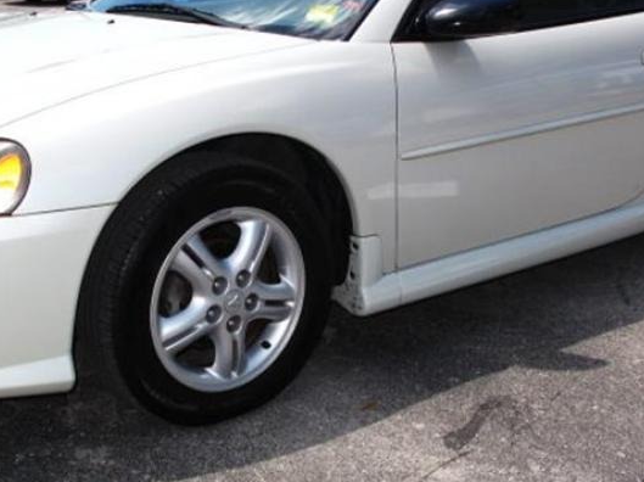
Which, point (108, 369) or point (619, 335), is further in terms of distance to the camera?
point (619, 335)

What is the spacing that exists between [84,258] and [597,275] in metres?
2.38

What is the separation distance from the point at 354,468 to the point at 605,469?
63 centimetres

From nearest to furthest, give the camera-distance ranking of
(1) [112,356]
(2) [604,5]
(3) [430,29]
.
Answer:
1. (1) [112,356]
2. (3) [430,29]
3. (2) [604,5]

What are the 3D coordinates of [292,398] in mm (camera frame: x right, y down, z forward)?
(-86, 459, 3148)

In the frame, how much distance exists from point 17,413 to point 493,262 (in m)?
1.52

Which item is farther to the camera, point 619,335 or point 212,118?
point 619,335

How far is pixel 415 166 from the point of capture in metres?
3.16

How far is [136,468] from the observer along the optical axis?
8.92ft

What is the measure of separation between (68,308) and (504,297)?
6.30 feet

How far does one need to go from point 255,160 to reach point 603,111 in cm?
136

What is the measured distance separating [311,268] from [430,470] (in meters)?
0.64

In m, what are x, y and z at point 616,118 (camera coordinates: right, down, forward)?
(0.99, -0.41, 3.70)

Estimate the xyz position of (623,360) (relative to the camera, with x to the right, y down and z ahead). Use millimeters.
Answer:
(947, 377, 3456)

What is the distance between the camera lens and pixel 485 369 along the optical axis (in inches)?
132

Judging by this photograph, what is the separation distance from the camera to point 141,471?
270cm

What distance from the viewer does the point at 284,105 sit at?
2.86m

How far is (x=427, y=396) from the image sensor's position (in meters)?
3.18

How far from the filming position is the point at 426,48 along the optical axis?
318cm

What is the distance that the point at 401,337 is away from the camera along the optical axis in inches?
143

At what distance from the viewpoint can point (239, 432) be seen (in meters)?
2.93

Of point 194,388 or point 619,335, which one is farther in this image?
point 619,335

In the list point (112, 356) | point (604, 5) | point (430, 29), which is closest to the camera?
point (112, 356)
